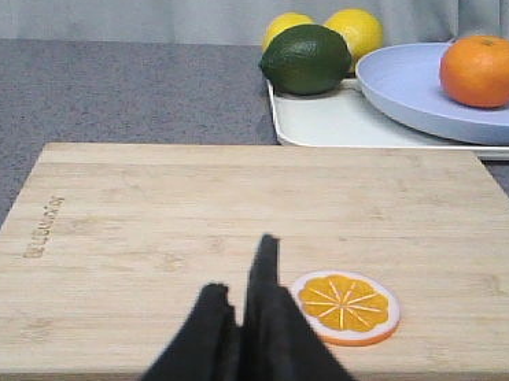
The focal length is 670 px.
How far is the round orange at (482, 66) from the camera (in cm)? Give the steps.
Physical span ≈ 6.6 cm
Endpoints: (482, 36), (482, 107)
Apparent span = 107 − 36 = 71 px
Depth = focal length × physical span ÷ apparent span = 670 × 6.6 ÷ 71 = 62.3 cm
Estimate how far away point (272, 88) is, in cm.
64.3
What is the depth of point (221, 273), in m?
0.37
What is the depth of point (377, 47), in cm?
70.3
